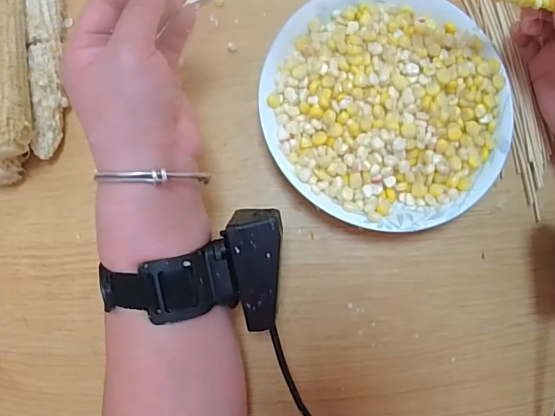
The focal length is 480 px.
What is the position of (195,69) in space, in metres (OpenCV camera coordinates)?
(-0.063, -0.111, 0.364)

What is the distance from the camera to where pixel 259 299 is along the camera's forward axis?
27.9 cm

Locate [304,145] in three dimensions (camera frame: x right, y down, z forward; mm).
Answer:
(19, -42, 321)

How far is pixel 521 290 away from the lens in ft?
1.080

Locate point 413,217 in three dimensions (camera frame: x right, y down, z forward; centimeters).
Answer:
(9.2, 0.6, 31.2)

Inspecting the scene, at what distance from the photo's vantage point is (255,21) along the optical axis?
36.4 cm

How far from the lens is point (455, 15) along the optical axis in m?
0.321

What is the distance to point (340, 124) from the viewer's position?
1.038 feet

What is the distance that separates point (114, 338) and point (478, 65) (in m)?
0.301

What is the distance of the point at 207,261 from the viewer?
0.892 ft

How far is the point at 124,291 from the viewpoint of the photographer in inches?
9.87

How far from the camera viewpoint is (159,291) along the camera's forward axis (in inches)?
9.81

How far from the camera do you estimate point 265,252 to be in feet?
0.894
